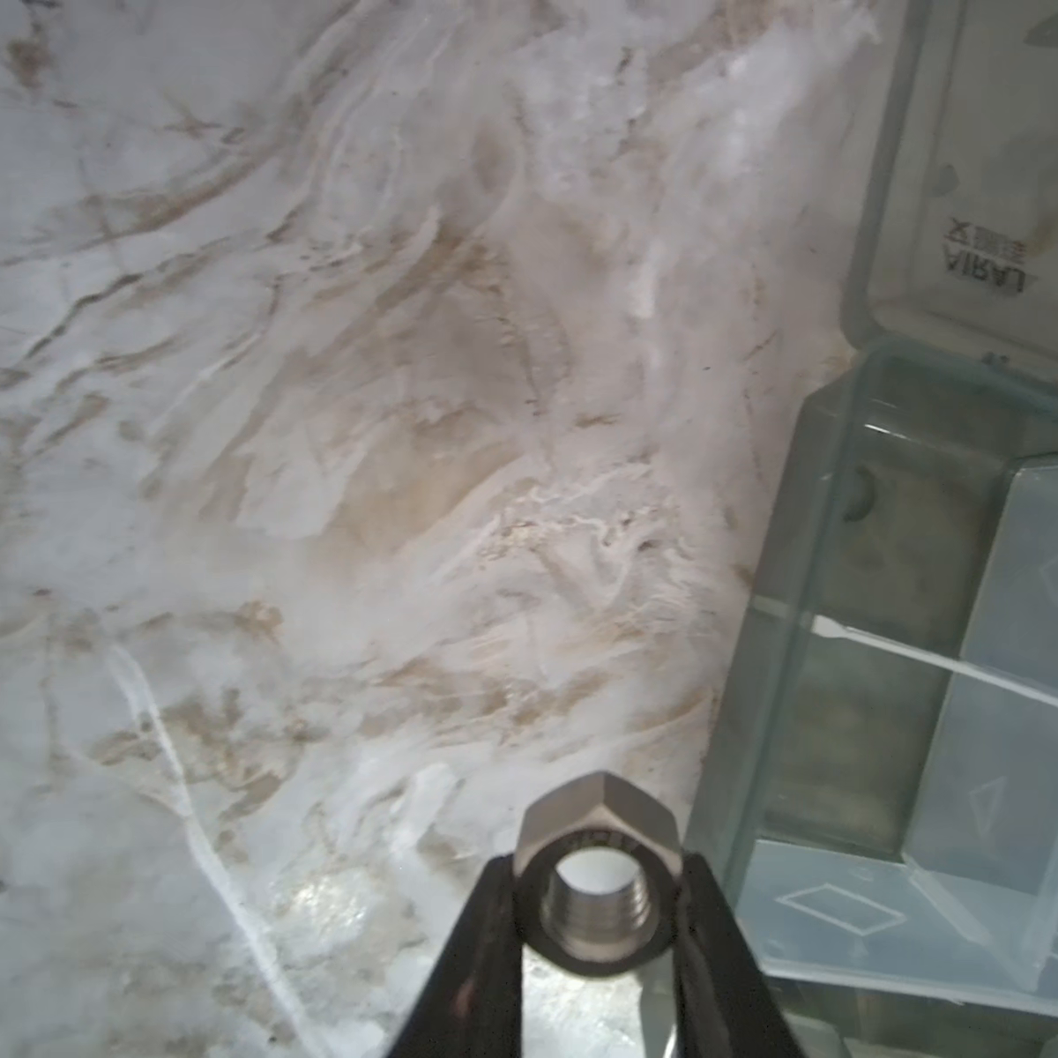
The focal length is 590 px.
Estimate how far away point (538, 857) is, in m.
0.09
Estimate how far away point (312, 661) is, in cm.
17.8
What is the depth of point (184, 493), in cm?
17.2
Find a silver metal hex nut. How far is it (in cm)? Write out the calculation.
Location: (599, 935)
Edges: (515, 874), (678, 874)
Apparent size = 678 − 515 = 163 px
Physical size ≈ 2.4 cm
Depth = focal length × physical size / apparent size = 590 × 2.4 / 163 = 8.7 cm
